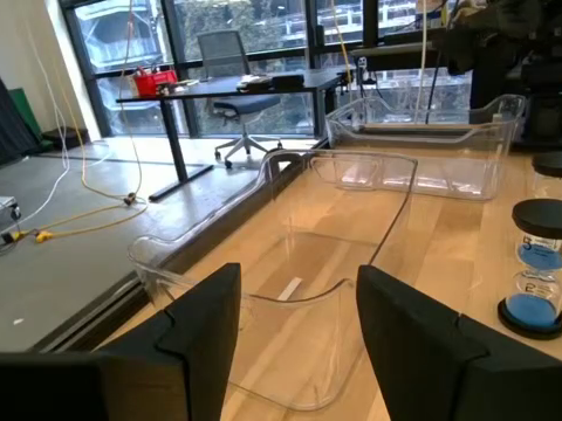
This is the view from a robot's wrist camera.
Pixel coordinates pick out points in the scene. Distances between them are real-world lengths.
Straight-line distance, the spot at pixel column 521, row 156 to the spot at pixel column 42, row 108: 548 centimetres.
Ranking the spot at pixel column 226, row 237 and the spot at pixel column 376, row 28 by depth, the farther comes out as the spot at pixel column 376, row 28.
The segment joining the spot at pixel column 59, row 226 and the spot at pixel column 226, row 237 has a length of 285 centimetres.
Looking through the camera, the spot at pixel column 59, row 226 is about 283 centimetres away.
